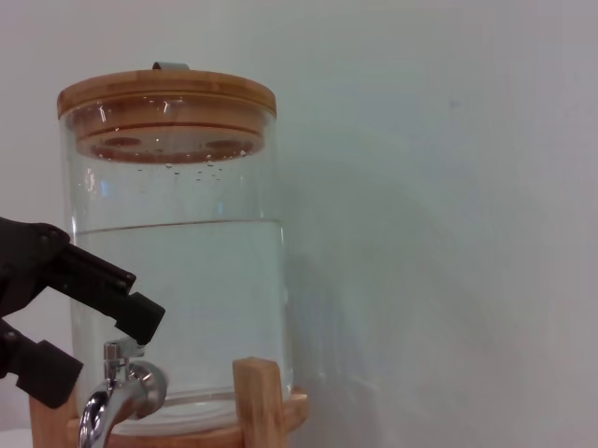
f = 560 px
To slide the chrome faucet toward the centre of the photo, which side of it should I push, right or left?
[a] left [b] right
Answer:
[a]
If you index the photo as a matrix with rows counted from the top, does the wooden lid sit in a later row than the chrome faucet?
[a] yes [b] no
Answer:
[b]
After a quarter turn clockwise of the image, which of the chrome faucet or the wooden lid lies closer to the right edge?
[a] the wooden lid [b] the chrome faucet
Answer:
[a]
